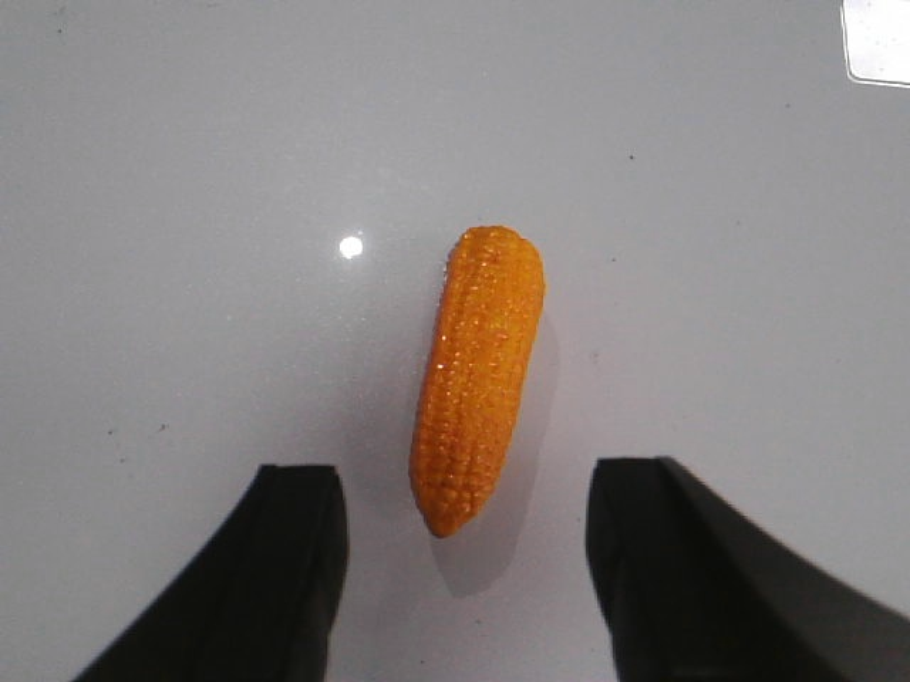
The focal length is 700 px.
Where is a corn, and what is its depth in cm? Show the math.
Pixel: (491, 304)
Edge pixels: (442, 535), (506, 228)
Size in the image = sqrt((506 - 442)**2 + (535 - 228)**2) = 314 px
True size ~ 13.3 cm
Depth = focal length * true size / size in the image = 700 * 13.3 / 314 = 29.6 cm
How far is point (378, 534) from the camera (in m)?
0.30
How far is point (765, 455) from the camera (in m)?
0.31
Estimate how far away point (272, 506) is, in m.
0.10
